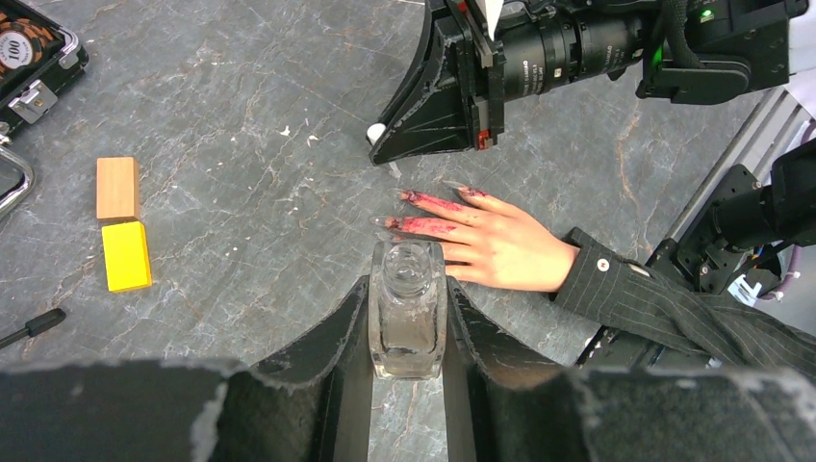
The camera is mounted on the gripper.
### Can you tell how far the yellow block at 123,236 is from the camera?
about 311 millimetres

### how big is the yellow block at 123,236 lengthwise
about 51 millimetres

### What's the length of the vector from the small bottle at 409,283 to the yellow block at 123,236?
about 292 millimetres

